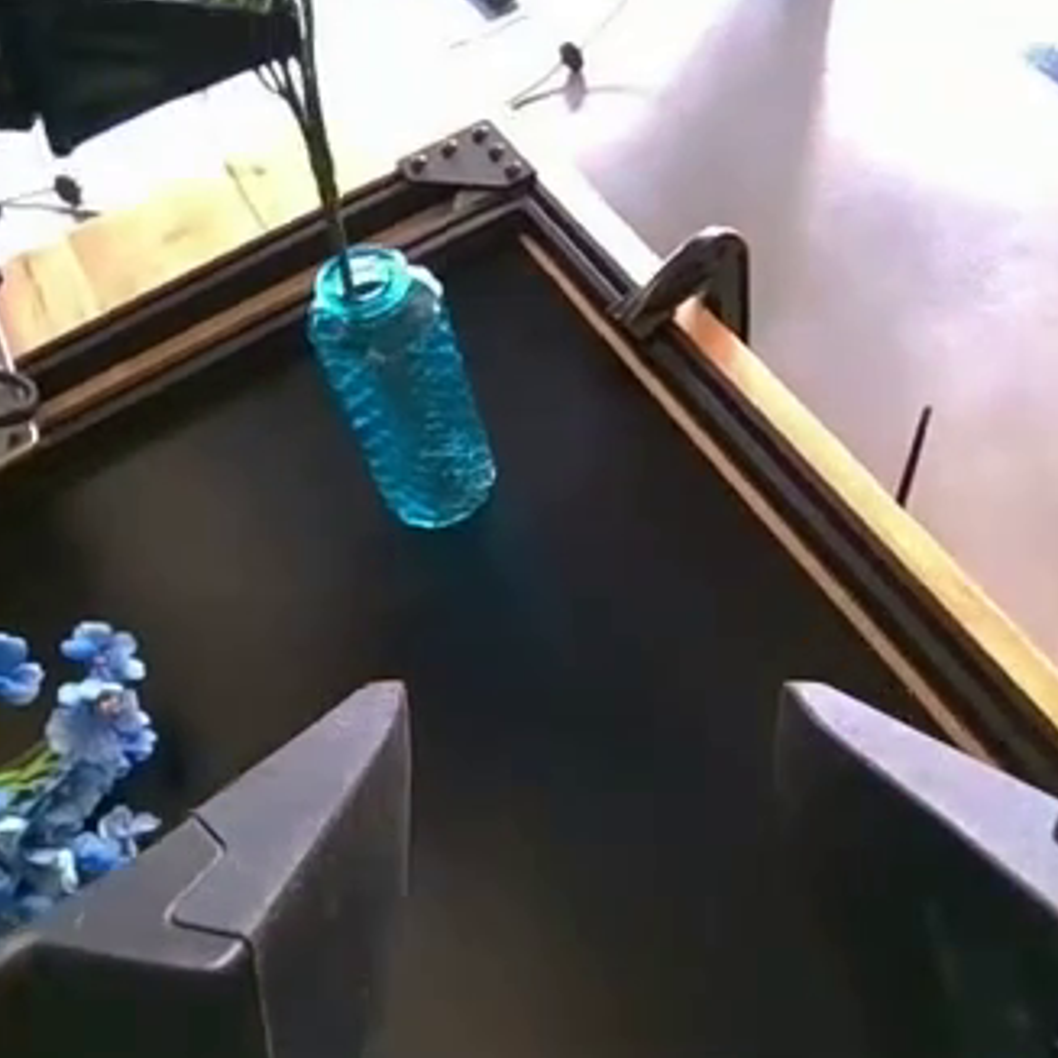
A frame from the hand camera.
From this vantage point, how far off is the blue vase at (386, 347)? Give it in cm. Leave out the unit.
40.5
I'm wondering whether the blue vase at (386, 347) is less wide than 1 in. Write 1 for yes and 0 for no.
0
